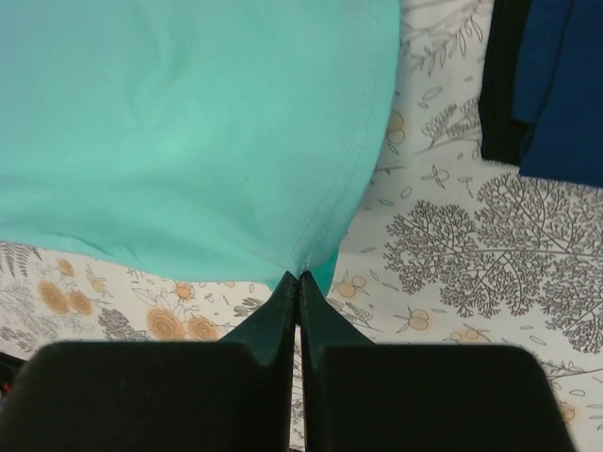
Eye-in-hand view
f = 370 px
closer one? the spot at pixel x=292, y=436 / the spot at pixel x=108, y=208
the spot at pixel x=292, y=436
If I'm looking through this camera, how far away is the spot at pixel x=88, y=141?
25.4 cm
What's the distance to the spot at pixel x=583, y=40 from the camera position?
12.1 cm
